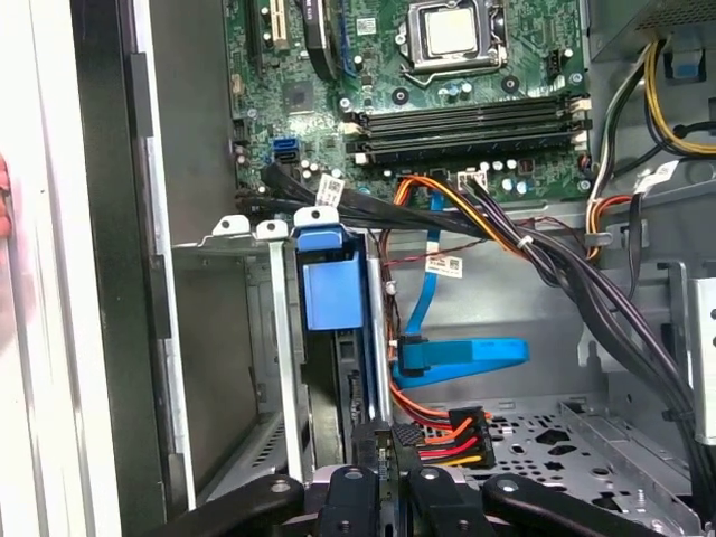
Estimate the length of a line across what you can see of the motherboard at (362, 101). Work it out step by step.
True span ≈ 24.2 cm
Edge pixels: (232, 101), (589, 101)
Span in the image = 589 - 232 = 357 px
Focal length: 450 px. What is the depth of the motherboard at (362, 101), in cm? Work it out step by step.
Distance = focal length · true span / span in the image = 450 · 24.2 / 357 = 30.5 cm
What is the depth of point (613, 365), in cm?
26.1
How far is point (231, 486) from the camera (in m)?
0.207
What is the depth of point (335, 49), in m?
0.271
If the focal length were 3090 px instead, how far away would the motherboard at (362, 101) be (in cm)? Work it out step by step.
Distance = focal length · true span / span in the image = 3090 · 24.2 / 357 = 209.5 cm
